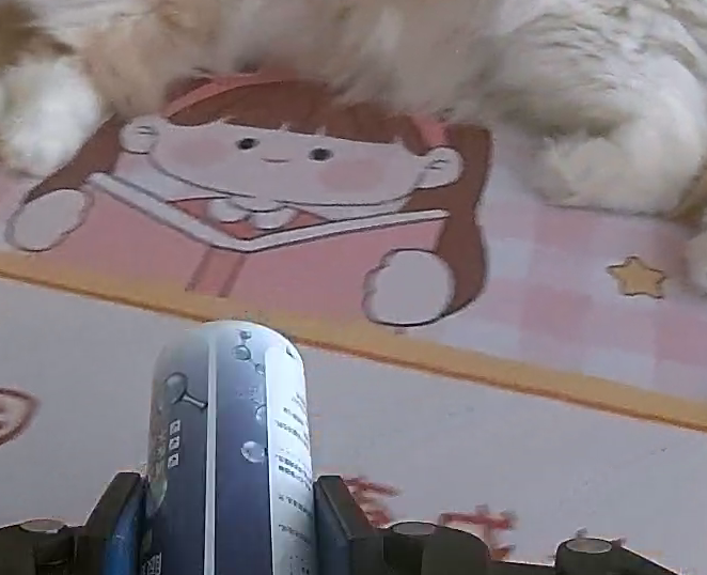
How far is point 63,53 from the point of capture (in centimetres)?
37.7

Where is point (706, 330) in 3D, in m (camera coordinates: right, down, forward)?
(0.138, 0.016, 0.290)

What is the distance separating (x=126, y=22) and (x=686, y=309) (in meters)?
0.30

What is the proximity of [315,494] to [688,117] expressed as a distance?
287 millimetres

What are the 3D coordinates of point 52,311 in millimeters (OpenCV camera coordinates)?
(-113, 9, 287)

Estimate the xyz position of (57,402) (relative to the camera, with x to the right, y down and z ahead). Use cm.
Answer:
(-9.9, 3.9, 25.4)

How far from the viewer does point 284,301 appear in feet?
0.97

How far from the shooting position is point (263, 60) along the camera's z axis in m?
0.41

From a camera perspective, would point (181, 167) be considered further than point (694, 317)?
Yes

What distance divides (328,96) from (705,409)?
0.25 metres

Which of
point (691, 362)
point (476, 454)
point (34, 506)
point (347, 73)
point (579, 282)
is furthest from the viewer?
point (347, 73)

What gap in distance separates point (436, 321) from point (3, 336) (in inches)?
6.30

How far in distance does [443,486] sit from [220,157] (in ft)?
0.65

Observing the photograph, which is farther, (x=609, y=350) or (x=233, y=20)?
(x=233, y=20)

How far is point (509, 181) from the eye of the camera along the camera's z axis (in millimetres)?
358

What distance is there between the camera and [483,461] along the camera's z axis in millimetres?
245

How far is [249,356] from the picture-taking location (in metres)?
0.14

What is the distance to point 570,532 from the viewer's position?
0.23m

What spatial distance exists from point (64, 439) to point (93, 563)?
0.17 metres

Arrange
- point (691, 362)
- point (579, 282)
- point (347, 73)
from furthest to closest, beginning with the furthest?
point (347, 73)
point (579, 282)
point (691, 362)

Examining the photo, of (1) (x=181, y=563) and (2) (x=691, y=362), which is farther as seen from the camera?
(2) (x=691, y=362)

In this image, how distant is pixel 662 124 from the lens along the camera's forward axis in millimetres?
330

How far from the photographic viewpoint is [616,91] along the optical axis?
1.116 feet
